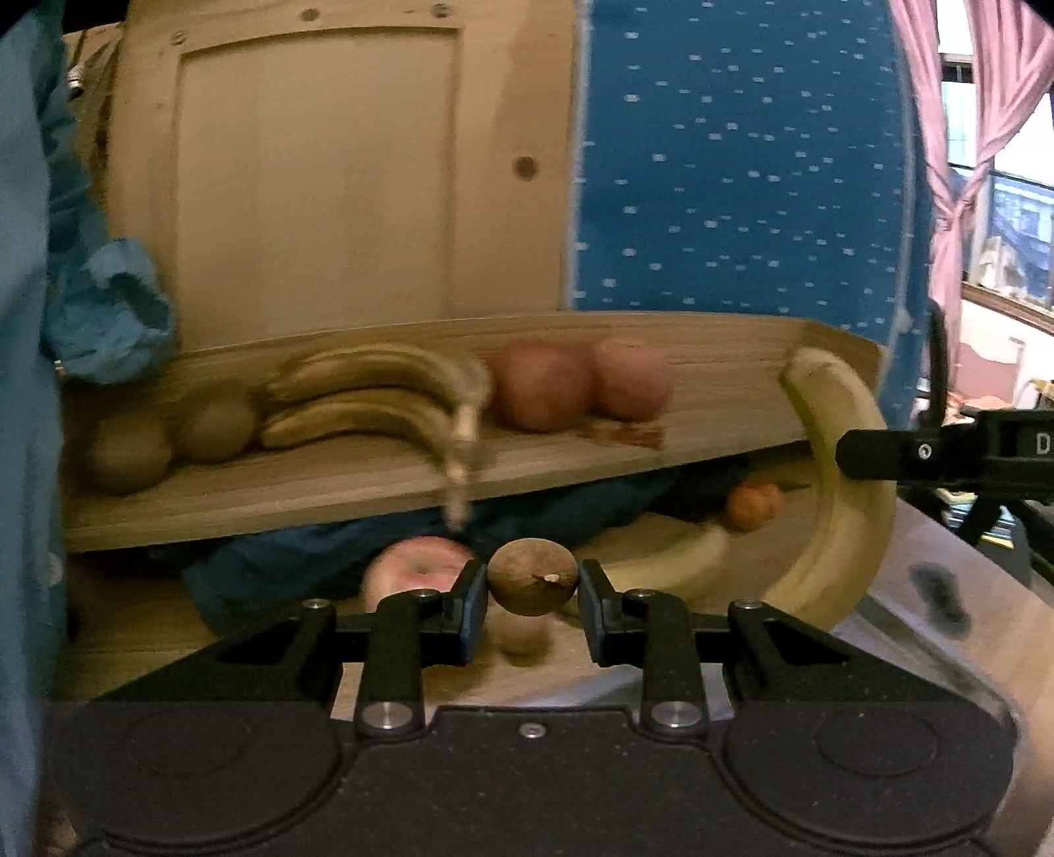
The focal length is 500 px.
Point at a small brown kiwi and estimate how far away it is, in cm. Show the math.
Location: (532, 575)
Edges: (532, 538), (532, 616)
Size in the image = 616 - 538 = 78 px
Physical size ≈ 2.4 cm
Distance = focal length · physical size / size in the image = 500 · 2.4 / 78 = 15.4 cm
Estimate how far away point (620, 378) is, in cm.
33.1
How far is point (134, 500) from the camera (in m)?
0.225
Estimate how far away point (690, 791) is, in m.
0.045
